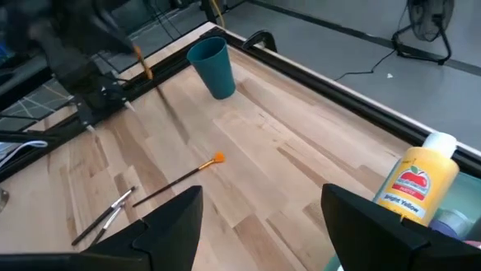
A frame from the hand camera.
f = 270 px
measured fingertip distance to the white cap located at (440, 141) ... 25.3 cm
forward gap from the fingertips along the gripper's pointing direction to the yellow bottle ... 12.1 cm
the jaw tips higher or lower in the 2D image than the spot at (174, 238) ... Higher
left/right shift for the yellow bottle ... Right 14.7 cm
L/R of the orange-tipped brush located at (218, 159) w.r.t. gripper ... Left
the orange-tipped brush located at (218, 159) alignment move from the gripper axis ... Left 5.2 cm, down 12.8 cm
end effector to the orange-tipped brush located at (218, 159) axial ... 33.6 cm
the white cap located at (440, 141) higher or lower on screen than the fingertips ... Higher
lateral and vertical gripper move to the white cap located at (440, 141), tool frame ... Right 19.2 cm, down 3.3 cm
